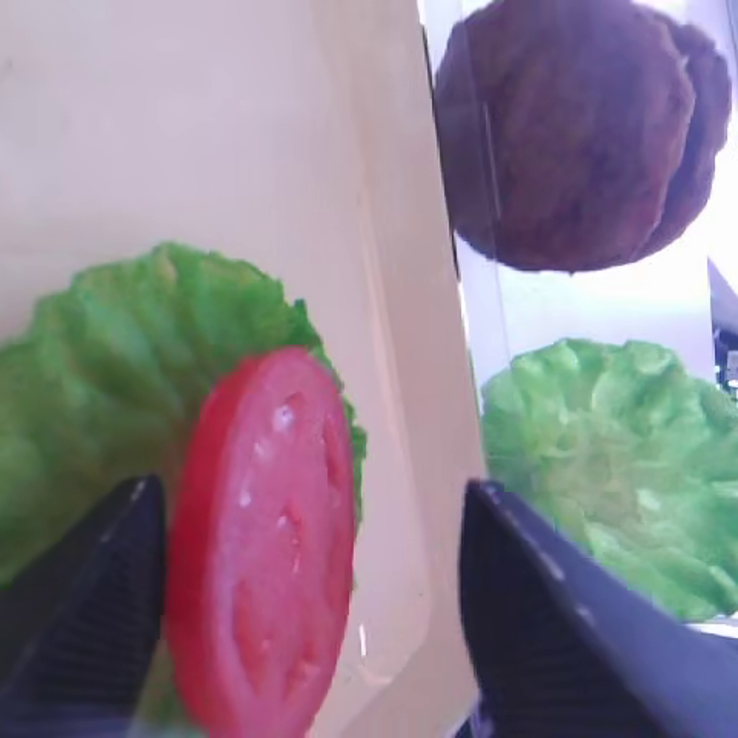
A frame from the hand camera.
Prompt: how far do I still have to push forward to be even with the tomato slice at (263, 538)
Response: About 0.6 cm, forward only.

